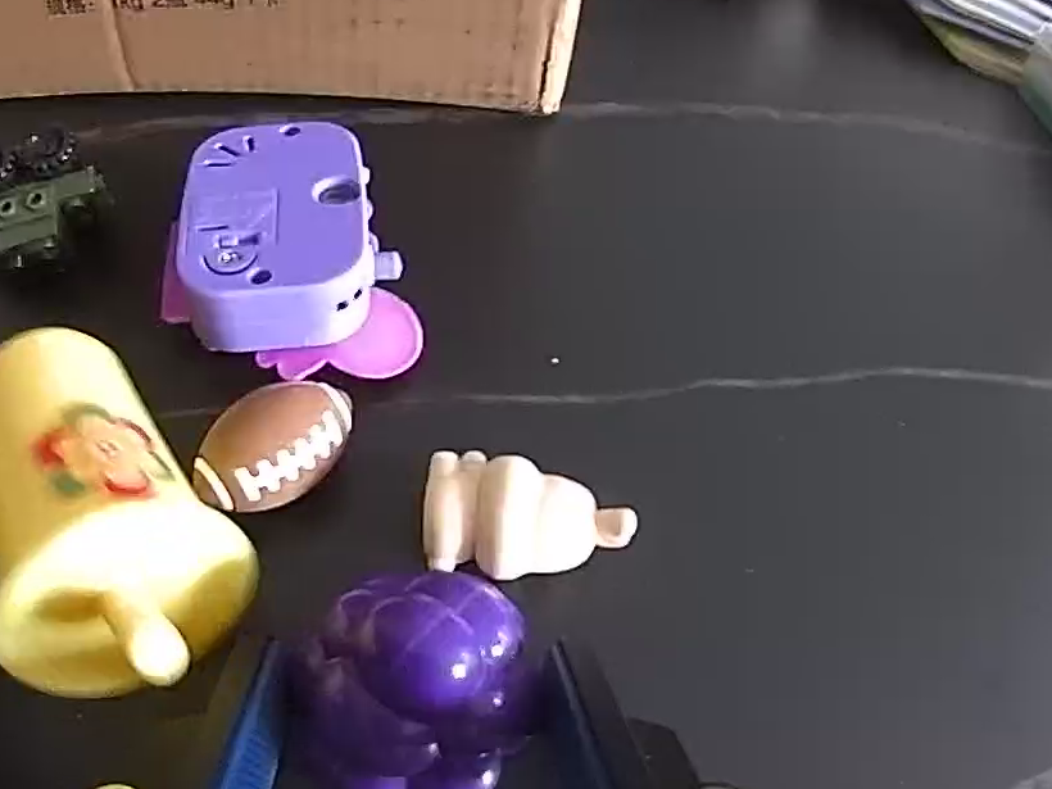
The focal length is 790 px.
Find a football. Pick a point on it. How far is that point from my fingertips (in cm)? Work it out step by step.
Where the fingertips would meet: pixel (418, 661), depth ~ 12.9 cm
Football: pixel (281, 447), depth ~ 13.5 cm
Ahead = object depth - fingertip depth = 13.5 - 12.9 = 0.6 cm
Right of the fingertips ~ -2.4 cm
Down from the fingertips ~ -3.6 cm
Straight-line distance = sqrt(ahead**2 + right**2 + down**2) = sqrt(0.6**2 + (-2.4)**2 + (-3.6)**2) = 4.4 cm
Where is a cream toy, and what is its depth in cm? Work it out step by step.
Location: (512, 515)
Edge pixels: (422, 508), (634, 533)
Apparent span = sqrt((634 - 422)**2 + (533 - 508)**2) = 213 px
Physical span ~ 3.6 cm
Depth = focal length * physical span / apparent span = 790 * 3.6 / 213 = 13.4 cm
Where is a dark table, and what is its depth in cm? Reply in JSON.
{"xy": [820, 508], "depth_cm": 14.9}
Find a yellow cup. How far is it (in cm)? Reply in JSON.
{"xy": [101, 508], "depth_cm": 10.4}
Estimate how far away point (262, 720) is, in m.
0.101
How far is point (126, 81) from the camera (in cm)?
21.7
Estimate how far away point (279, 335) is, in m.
0.151
